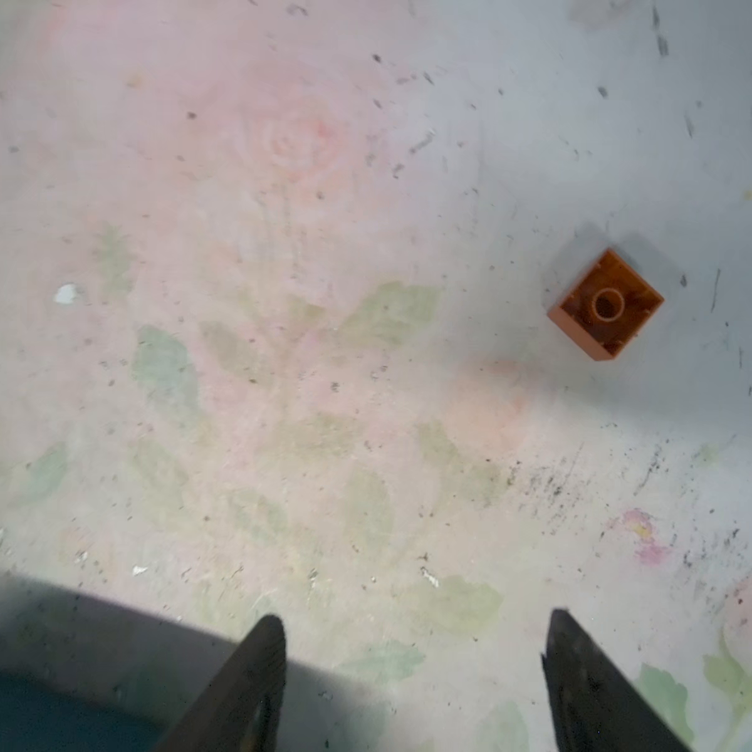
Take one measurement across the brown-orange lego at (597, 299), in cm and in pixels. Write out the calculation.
Actual size ≈ 3.4 cm
Endpoints: (577, 280), (634, 334)
Apparent size = sqrt((634 - 577)^2 + (334 - 280)^2) = 79 px
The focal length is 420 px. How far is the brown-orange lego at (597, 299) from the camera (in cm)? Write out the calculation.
Distance = focal length * actual size / apparent size = 420 * 3.4 / 79 = 18.1 cm
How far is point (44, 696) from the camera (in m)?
0.212
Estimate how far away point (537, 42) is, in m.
0.200
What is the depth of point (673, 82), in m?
0.198
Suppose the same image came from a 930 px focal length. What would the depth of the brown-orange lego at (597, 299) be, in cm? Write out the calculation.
Distance = focal length * actual size / apparent size = 930 * 3.4 / 79 = 40.0 cm
